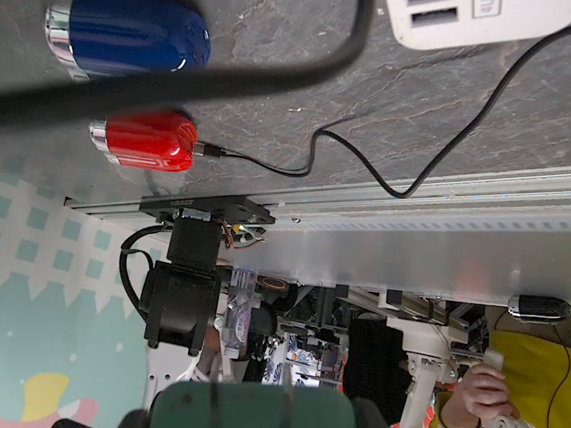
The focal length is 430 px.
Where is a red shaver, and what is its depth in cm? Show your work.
Pixel: (150, 142)
Edges: (93, 142), (197, 142)
Apparent span = 197 − 93 = 104 px
True span ≈ 7.2 cm
Distance = focal length × true span / apparent span = 430 × 7.2 / 104 = 29.8 cm
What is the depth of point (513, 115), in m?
0.23
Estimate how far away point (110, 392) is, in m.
0.80
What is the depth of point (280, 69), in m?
0.23
